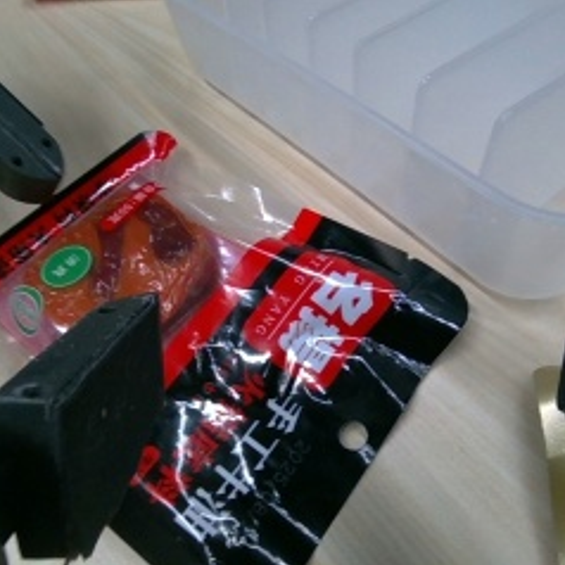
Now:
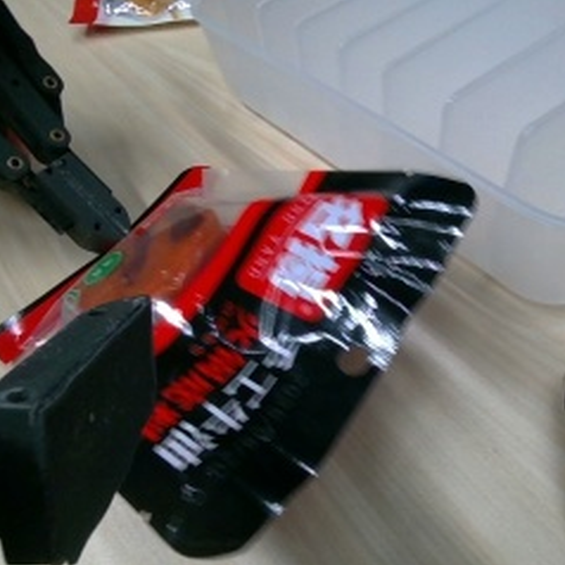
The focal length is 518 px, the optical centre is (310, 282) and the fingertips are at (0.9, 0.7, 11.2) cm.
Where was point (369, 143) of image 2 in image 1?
[338, 125]
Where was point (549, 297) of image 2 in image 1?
[519, 292]
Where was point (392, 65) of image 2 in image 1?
[364, 43]
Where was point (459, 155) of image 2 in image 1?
[432, 140]
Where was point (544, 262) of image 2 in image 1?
[517, 255]
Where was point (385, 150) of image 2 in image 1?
[355, 133]
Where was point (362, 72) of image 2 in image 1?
[332, 49]
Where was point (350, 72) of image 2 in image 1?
[319, 49]
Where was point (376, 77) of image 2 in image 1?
[347, 55]
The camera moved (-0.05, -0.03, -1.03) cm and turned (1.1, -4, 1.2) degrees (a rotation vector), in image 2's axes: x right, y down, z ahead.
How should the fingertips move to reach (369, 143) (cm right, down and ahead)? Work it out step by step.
Same point in image 1: (338, 125)
Lens distortion: small
Corrected for the turn = (338, 125) rotated by (-1.1, 4, -1.2) degrees = (371, 134)
Parallax in y = 134 - 143 = -9 px, too small to triangulate
Depth ≈ 18.8 cm
Right of the camera = (x - centre x) × depth / focal length = (369 - 310) × 18.8 / 518 = 2.1 cm
Down from the camera = (y - centre y) × depth / focal length = (143 - 282) × 18.8 / 518 = -5.0 cm
Offset = (right, down, depth) - fingertips = (2.1, -5.0, 18.8) - (0.9, 0.7, 11.2) = (1.2, -5.7, 7.6) cm
Is that point where the fingertips would close? no
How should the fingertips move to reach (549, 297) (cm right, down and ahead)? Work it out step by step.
Same point in image 1: (519, 292)
Lens distortion: small
Corrected for the turn = (519, 292) rotated by (-1.1, 4, -1.2) degrees = (563, 298)
Parallax in x = 563 - 549 = 14 px
Pixels from centre = 563 - 310 = 253 px
Depth = (focal length × move right - pixels from centre × move ahead) / parallax = (518 × (-0.05) - 253 × (-1.03)) / 14 = (-25.9 - (-260.59)) / 14 = 234.69 / 14 = 16.8 cm
Right of the camera = (x - centre x) × depth / focal length = (549 - 310) × 16.8 / 518 = 7.8 cm
Down from the camera = (y - centre y) × depth / focal length = (297 - 282) × 16.8 / 518 = 0.5 cm
Offset = (right, down, depth) - fingertips = (7.8, 0.5, 16.8) - (0.9, 0.7, 11.2) = (6.9, -0.2, 5.6) cm
Is that point where the fingertips would close? no
